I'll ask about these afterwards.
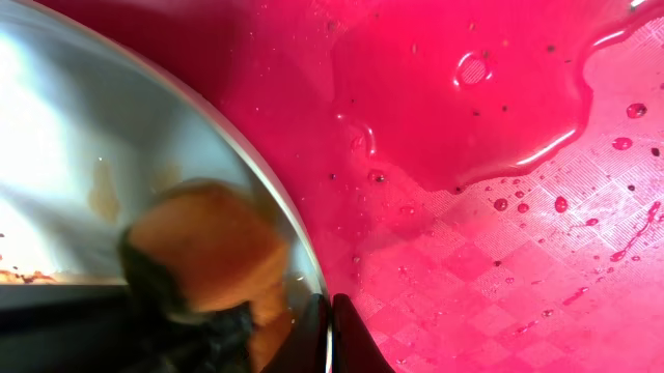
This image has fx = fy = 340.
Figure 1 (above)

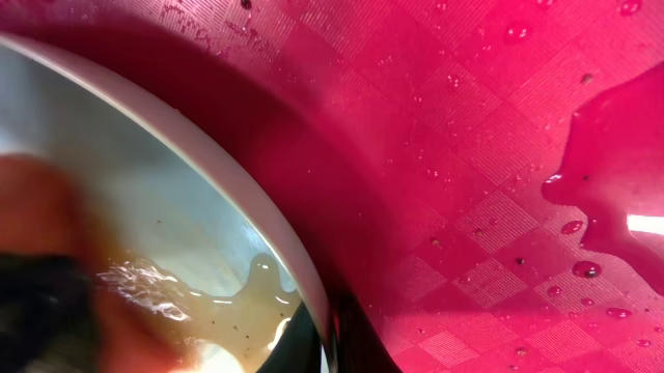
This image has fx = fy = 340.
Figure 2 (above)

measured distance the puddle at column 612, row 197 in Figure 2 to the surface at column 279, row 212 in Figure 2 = 0.071m
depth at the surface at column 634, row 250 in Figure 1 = 0.097m
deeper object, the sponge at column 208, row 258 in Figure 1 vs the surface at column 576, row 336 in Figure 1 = the surface at column 576, row 336 in Figure 1
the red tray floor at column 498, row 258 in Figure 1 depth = 0.105m
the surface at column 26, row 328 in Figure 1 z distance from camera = 0.075m
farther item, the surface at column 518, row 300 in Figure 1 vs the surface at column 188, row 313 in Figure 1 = the surface at column 518, row 300 in Figure 1
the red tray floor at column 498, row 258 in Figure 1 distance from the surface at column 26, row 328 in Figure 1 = 0.125m
